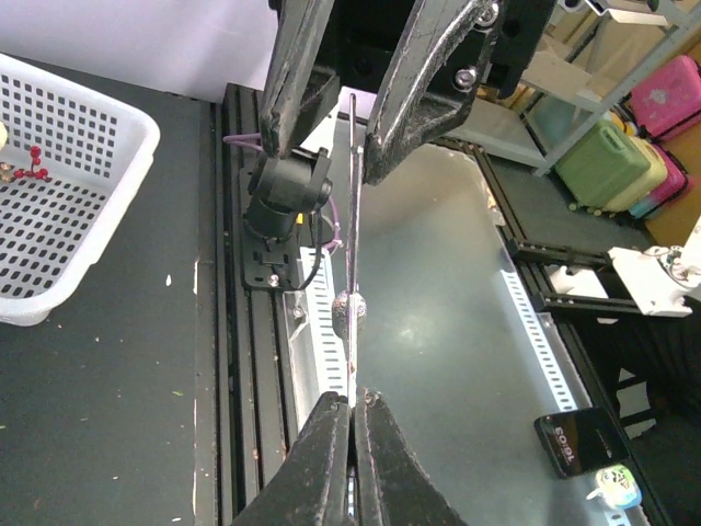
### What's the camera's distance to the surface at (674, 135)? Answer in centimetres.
280.6 centimetres, roughly.

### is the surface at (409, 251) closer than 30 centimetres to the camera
no

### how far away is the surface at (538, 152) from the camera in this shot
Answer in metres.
Approximately 2.867 metres.

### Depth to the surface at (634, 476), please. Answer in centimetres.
Maybe 60.6 centimetres.

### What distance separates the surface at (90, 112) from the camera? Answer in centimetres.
The depth is 45.8 centimetres.

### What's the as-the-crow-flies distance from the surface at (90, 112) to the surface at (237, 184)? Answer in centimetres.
19.6 centimetres

